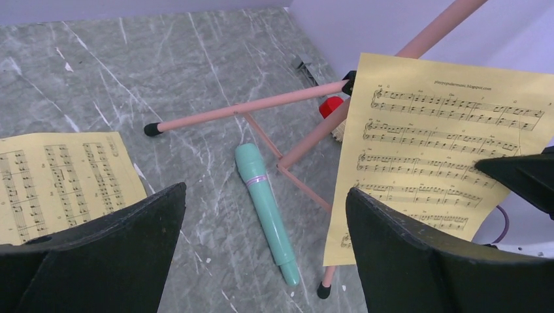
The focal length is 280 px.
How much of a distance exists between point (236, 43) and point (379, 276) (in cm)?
63.8

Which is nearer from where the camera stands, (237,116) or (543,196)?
(543,196)

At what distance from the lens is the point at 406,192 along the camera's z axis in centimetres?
34.8

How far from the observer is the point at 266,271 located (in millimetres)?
430

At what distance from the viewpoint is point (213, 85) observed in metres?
0.552

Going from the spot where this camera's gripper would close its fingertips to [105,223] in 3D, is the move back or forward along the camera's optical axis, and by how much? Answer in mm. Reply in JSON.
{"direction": "back", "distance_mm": 59}

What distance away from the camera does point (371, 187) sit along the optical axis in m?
0.344

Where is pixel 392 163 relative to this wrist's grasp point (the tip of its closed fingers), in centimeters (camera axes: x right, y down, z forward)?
(14.4, -1.1, 18.4)

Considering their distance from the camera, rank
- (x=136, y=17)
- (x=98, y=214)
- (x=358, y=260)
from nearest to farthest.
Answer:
(x=358, y=260)
(x=98, y=214)
(x=136, y=17)

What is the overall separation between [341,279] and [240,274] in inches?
7.53

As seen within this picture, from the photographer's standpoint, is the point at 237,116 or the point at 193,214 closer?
the point at 193,214

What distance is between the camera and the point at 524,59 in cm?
56.9

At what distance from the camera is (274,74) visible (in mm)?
663

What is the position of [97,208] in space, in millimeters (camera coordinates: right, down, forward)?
(-222, 63, 346)

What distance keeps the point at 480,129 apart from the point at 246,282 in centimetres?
35.7

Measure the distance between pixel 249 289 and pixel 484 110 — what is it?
37.0cm

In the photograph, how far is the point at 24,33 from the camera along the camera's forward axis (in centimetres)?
41.3

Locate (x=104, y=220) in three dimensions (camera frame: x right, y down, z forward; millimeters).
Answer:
(-58, 21, 94)

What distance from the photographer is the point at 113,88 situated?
444 millimetres

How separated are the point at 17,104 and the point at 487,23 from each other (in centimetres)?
83.7

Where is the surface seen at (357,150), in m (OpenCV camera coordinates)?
(0.094, -0.009, 0.325)

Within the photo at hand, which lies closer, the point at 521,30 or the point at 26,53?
the point at 26,53

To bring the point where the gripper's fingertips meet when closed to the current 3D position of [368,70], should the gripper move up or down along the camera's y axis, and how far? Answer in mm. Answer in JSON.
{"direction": "up", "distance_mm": 107}

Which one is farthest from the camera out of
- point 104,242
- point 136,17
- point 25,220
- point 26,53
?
point 136,17

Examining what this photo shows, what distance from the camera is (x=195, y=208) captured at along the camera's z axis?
16.55 inches

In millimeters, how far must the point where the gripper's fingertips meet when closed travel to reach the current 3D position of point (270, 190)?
319

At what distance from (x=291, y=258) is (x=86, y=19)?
0.526 m
